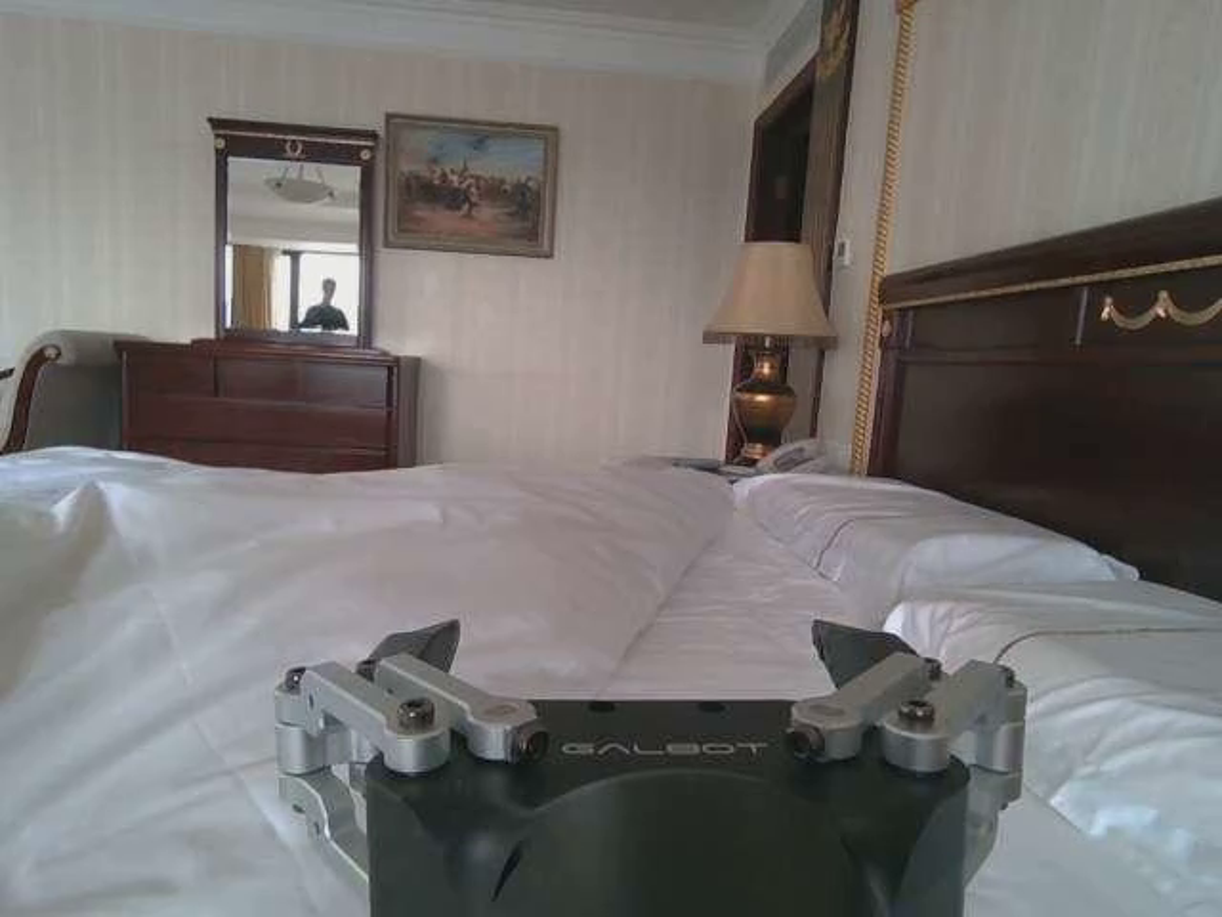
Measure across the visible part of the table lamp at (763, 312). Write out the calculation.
Real size ≈ 59.1 cm
Opposite edges: (746, 243), (790, 419)
Apparent size = √((790 − 746)² + (419 − 243)²) = 181 px
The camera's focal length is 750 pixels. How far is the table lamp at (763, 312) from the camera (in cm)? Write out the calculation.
Distance from the camera = focal length × real size / apparent size = 750 × 59.1 / 181 = 244.9 cm
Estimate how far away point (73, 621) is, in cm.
49.7
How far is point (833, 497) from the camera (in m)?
1.523
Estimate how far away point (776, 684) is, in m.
0.848
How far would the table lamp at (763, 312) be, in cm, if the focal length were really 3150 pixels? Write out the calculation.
Distance from the camera = focal length × real size / apparent size = 3150 × 59.1 / 181 = 1028.5 cm
